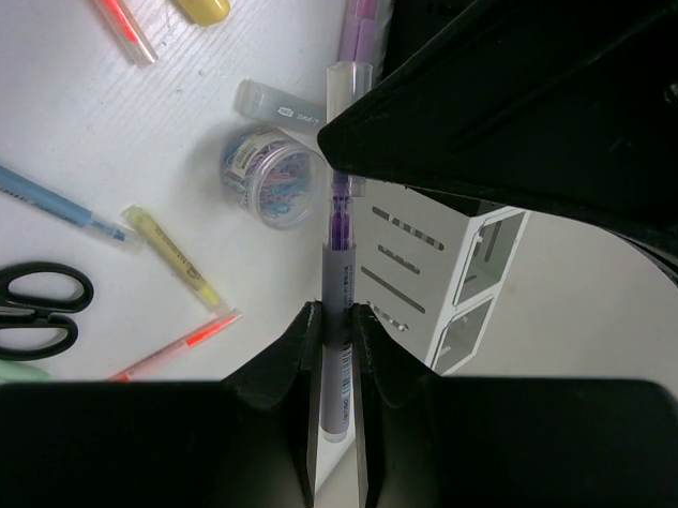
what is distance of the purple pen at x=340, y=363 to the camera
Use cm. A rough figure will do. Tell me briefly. The purple pen at x=340, y=363 is at a depth of 15cm.
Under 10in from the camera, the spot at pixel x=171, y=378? No.
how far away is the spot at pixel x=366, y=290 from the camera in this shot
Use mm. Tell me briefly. In camera coordinates, the spot at pixel x=366, y=290 has a depth of 402mm.
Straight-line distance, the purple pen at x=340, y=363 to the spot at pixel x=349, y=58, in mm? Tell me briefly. The estimated distance from the spot at pixel x=349, y=58 to the purple pen at x=340, y=363 is 244mm.
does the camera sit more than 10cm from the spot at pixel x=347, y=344 Yes.
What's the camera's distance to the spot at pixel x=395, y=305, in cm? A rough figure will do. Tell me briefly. The estimated depth of the spot at pixel x=395, y=305 from the camera is 38cm.
